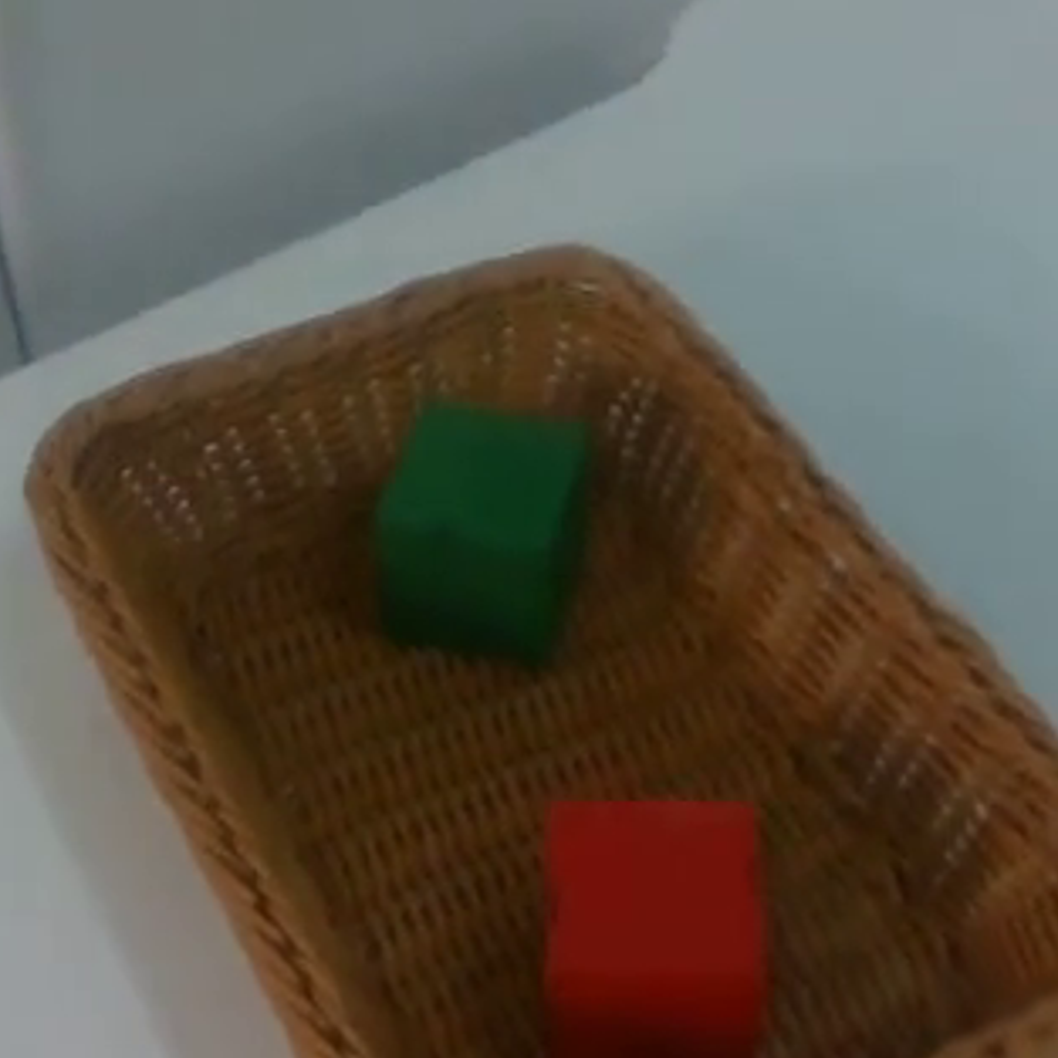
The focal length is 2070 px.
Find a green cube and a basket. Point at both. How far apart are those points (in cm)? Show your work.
Green cube: at (488, 495), depth ≈ 55.1 cm
Basket: at (975, 917), depth ≈ 51.4 cm
Difference across the image ≈ 16.1 cm
Depth difference = 55.1 - 51.4 = 3.7 cm
Distance = √(difference across the image² + depth difference²) = √(16.1² + 3.7²) = 16.5 cm
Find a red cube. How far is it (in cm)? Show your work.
Position in the image: (660, 927)
Edges: (549, 941), (765, 941)
Apparent span = 765 - 549 = 216 px
Actual span ≈ 4.8 cm
Distance from the camera = focal length · actual span / apparent span = 2070 · 4.8 / 216 = 46.0 cm
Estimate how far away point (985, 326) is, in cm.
68.1
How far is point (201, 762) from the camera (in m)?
0.499
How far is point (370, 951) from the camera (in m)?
0.526
